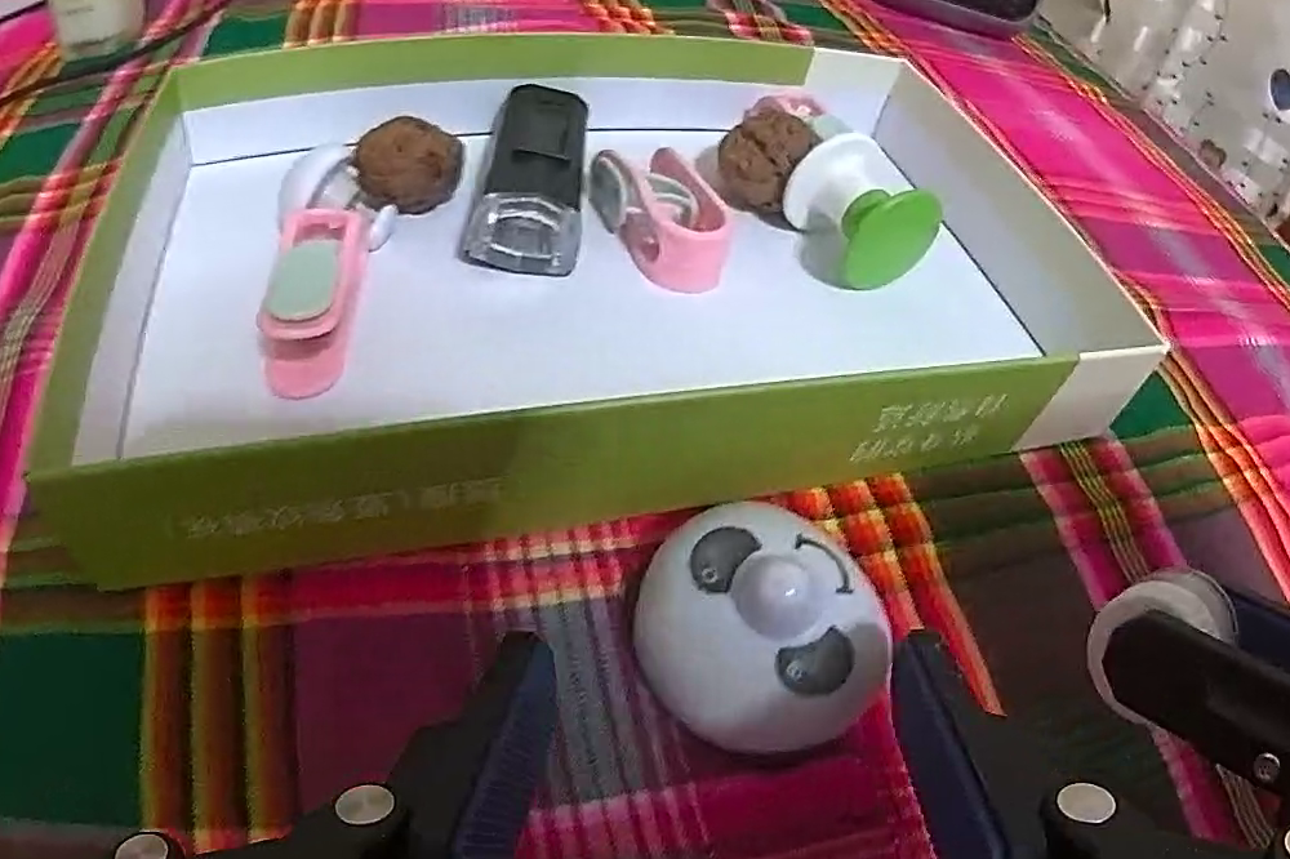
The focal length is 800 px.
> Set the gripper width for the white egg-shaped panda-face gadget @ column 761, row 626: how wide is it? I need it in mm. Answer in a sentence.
It's about 44 millimetres across.
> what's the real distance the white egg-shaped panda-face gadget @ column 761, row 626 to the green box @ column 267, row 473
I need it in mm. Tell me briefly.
About 81 millimetres.
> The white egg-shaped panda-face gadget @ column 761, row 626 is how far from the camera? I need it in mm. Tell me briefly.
Looks like 125 millimetres.
